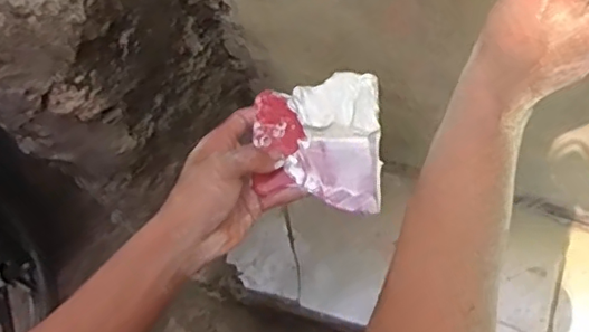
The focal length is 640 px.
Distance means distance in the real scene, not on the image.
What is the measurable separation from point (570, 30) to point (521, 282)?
3.197ft

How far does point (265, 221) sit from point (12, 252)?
0.720 meters

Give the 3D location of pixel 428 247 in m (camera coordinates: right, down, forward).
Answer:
(0.085, 0.051, 0.404)

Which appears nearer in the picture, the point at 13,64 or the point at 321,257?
the point at 13,64

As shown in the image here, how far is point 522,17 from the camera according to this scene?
0.335 m

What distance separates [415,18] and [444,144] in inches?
12.88

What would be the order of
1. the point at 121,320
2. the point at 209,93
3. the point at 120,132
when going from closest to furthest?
the point at 121,320, the point at 120,132, the point at 209,93

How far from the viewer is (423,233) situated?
1.335 ft

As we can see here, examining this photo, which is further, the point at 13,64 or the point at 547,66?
the point at 13,64

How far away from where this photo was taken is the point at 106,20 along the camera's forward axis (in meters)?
0.557

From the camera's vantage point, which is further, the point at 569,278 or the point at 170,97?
the point at 569,278

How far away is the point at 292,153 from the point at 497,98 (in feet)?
0.800

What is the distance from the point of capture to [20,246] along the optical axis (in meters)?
1.591

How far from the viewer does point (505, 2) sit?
34.2 centimetres

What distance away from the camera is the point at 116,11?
0.579 m

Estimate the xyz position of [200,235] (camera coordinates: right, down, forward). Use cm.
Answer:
(-7.6, 5.6, 52.6)

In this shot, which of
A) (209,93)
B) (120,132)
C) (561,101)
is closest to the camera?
(120,132)

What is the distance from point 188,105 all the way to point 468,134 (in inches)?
21.79

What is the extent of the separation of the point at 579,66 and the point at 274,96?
0.304 metres

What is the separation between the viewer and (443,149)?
0.392 meters

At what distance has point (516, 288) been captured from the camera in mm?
1207

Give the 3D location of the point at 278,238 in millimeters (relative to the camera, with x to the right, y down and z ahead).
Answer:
(-30, 138, 1232)

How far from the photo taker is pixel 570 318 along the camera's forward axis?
3.878ft
